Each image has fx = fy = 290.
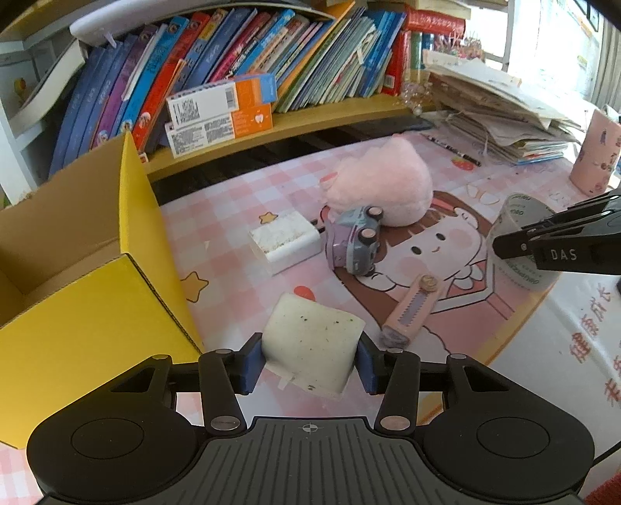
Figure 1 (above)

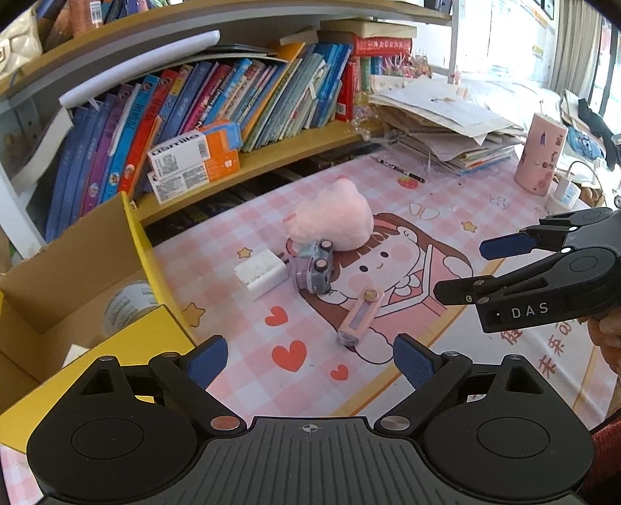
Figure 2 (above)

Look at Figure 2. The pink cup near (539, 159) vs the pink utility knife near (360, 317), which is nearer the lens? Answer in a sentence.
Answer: In the depth comparison of the pink cup near (539, 159) and the pink utility knife near (360, 317), the closer one is the pink utility knife.
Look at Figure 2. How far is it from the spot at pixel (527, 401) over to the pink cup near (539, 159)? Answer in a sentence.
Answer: The direct distance between the spot at pixel (527, 401) and the pink cup near (539, 159) works out to 22.9 inches.
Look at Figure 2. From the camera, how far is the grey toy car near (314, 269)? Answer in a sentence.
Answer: The grey toy car near (314, 269) has a depth from the camera of 11.6 inches.
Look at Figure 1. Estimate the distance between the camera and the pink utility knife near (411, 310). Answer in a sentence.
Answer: The pink utility knife near (411, 310) sits 7.8 inches from the camera.
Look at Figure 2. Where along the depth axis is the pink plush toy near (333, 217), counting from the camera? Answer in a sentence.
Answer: The estimated depth of the pink plush toy near (333, 217) from the camera is 12.5 inches.
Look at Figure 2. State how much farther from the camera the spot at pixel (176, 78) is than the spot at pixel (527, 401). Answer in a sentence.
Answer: The spot at pixel (176, 78) is more remote from the camera than the spot at pixel (527, 401) by 11.1 inches.
